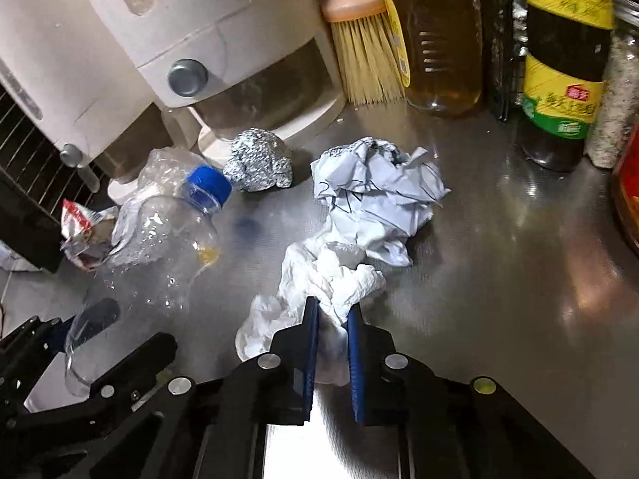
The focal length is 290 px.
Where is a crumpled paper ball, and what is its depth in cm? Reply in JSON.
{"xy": [377, 195], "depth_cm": 12.3}
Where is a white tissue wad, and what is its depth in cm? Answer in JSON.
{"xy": [324, 275], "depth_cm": 12.5}
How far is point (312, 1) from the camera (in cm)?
15.6
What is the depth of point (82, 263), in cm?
18.2
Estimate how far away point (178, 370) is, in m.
0.145
